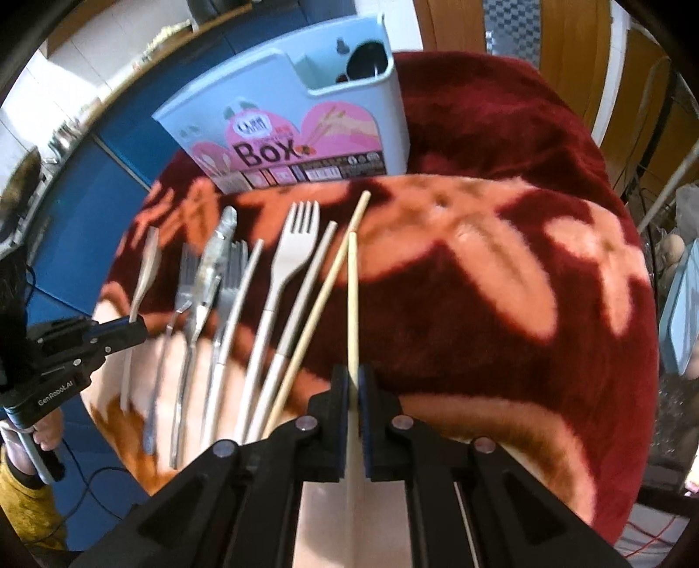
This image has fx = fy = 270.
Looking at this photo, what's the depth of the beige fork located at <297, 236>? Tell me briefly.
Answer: It's 17.2 centimetres away.
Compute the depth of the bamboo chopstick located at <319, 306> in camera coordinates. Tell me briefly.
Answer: Around 14.6 centimetres.
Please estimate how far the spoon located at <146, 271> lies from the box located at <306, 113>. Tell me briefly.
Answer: I get 15.8 centimetres.
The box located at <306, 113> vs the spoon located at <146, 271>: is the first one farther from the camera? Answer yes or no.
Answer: No
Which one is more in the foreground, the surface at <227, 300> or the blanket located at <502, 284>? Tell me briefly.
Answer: The blanket located at <502, 284> is nearer.
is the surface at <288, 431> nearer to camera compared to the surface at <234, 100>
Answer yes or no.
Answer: Yes
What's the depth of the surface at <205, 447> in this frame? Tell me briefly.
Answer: 13.5 centimetres from the camera.
